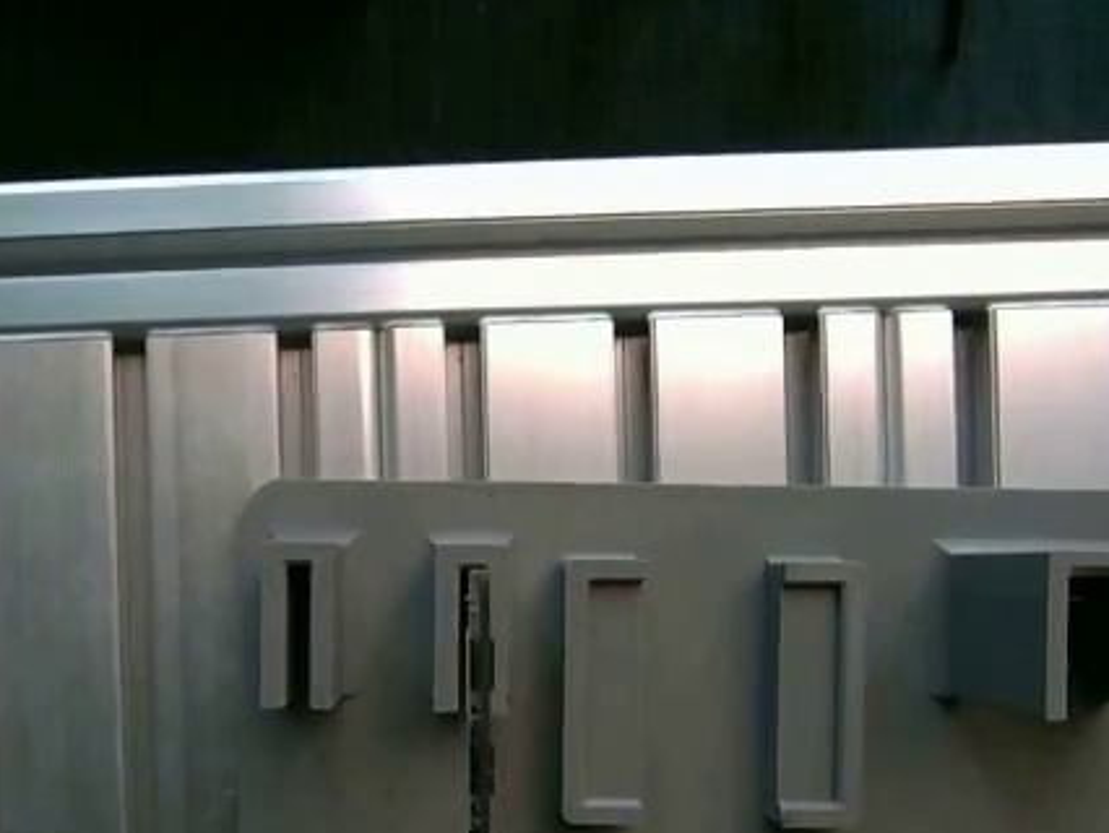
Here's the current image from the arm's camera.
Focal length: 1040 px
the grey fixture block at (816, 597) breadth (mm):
20
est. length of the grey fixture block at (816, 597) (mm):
59
